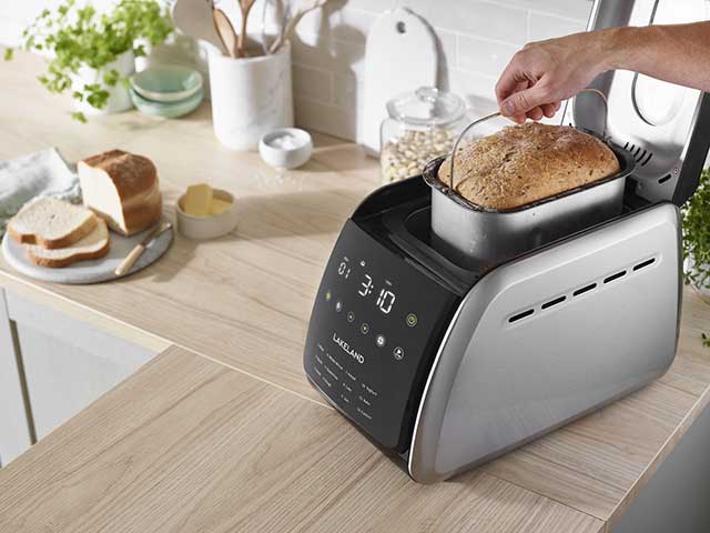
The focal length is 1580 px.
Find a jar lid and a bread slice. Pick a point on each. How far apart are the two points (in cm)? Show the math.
Jar lid: at (426, 107), depth ≈ 195.5 cm
Bread slice: at (51, 223), depth ≈ 187.9 cm
Offset in the image plane ≈ 47.2 cm
Depth offset = 195.5 - 187.9 = 7.6 cm
Distance = sqrt(offset in the image plane^2 + depth offset^2) = sqrt(47.2^2 + 7.6^2) = 47.8 cm
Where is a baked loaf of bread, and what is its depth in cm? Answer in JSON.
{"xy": [527, 164], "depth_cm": 151.7}
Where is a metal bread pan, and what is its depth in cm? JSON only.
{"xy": [523, 222], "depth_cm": 149.7}
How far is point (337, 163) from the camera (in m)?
2.089
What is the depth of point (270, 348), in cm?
170.6
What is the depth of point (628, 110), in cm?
166.0
